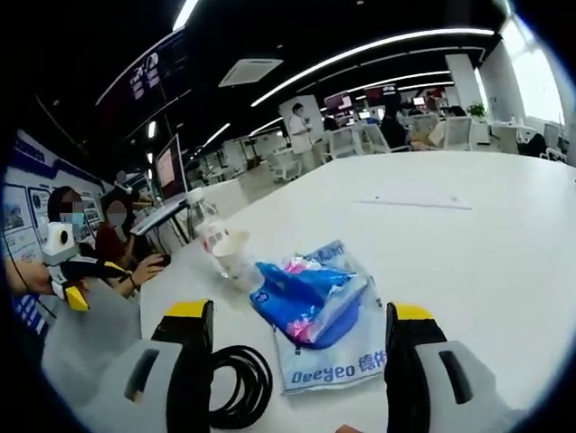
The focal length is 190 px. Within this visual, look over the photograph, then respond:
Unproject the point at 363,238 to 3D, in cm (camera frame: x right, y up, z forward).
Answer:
(13.4, -3.9, 31.7)

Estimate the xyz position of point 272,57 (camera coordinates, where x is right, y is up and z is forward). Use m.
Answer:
(-0.297, 2.677, 2.382)

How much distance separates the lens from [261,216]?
0.617 metres

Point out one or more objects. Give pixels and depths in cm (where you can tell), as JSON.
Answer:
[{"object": "cable", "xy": [240, 384]}, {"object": "tissue pack", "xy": [311, 302], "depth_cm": 19.7}]

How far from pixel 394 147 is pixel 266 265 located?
2274 mm

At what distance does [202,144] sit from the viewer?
468.1cm

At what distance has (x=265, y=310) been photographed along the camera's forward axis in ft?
0.748

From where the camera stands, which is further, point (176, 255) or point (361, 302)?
point (176, 255)

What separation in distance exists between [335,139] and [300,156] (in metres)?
0.844

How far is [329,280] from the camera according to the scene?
190 mm

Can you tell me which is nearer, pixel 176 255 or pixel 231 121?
pixel 176 255

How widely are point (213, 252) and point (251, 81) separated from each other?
397.0 centimetres

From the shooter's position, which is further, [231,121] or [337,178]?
[231,121]

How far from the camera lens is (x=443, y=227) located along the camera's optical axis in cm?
24.7

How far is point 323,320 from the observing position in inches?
6.58

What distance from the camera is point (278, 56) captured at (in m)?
2.446

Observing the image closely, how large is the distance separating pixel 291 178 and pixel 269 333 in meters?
3.504

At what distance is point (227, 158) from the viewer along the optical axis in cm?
500.8
